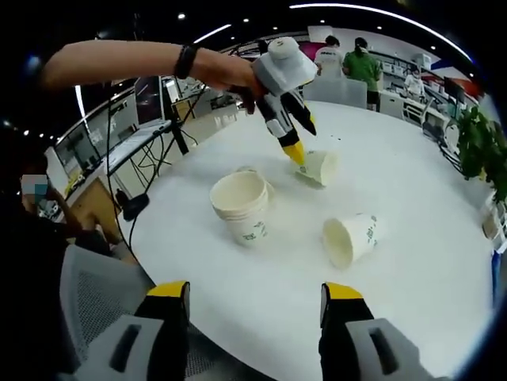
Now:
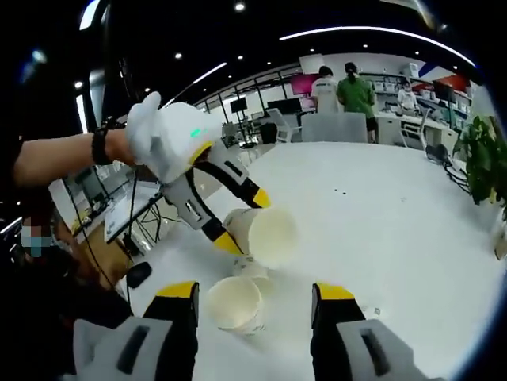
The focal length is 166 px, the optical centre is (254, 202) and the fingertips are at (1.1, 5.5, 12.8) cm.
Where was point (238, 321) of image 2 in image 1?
[239, 203]
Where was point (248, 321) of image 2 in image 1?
[250, 208]
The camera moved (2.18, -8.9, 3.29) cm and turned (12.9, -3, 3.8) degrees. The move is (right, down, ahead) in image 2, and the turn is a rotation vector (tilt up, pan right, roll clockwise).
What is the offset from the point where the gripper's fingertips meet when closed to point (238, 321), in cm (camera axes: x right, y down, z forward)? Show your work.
Match in image 1: (239, 203)
Lens distortion: too large to triangulate
Depth ~ 15.9 cm
Right of the camera ~ -1.9 cm
Down from the camera ~ 13.9 cm
Offset = (right, down, depth) - fingertips = (-1.9, 13.9, 15.9) - (1.1, 5.5, 12.8) = (-3.0, 8.4, 3.1) cm
Would the fingertips close on that exact spot? no
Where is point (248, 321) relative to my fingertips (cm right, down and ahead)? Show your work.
Match in image 1: (250, 208)
Lens distortion: too large to triangulate
Depth ~ 15.6 cm
Right of the camera ~ -0.7 cm
Down from the camera ~ 13.6 cm
Offset = (right, down, depth) - fingertips = (-0.7, 13.6, 15.6) - (1.1, 5.5, 12.8) = (-1.8, 8.1, 2.8) cm
Would the fingertips close on that exact spot? no
